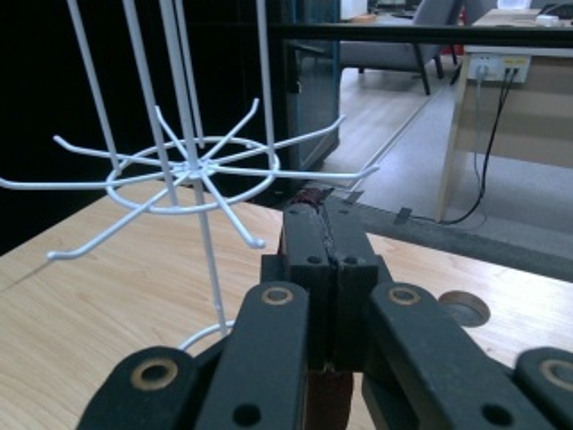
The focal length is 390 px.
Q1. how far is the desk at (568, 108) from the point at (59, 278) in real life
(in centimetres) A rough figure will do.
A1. roughly 141 cm

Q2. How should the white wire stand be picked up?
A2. Grip a central upright, keeping clear of the hooks.

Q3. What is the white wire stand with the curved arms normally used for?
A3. Hanging small items

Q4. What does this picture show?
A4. A black robotic gripper is held over a light wooden tabletop beside a white wire rack with hooked arms, with an office area in the background.

